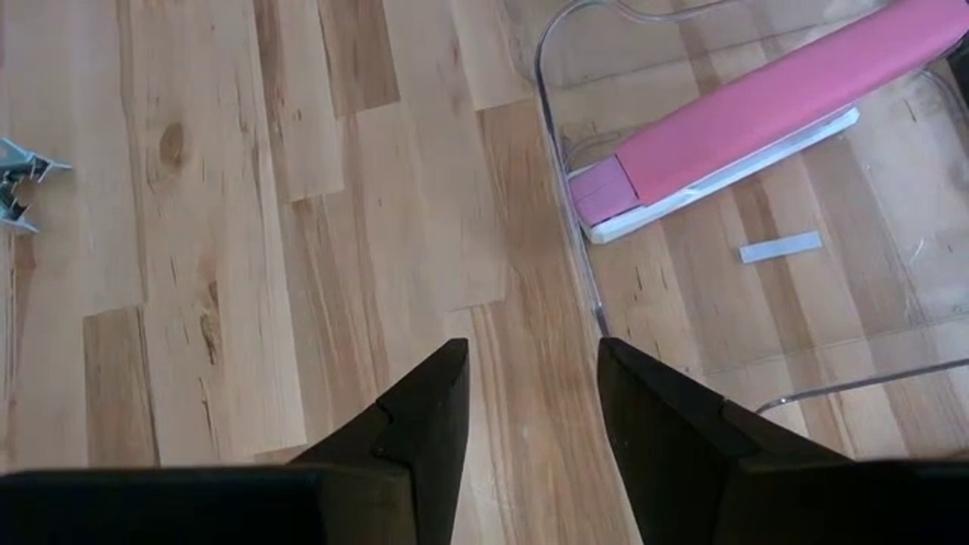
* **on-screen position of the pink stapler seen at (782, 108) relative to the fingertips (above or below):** Above.
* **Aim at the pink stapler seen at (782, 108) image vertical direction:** Up.
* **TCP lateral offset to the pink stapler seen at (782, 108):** Right: 0.115 m.
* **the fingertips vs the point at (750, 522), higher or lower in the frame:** Higher.
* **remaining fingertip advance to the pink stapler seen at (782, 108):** 0.129 m.
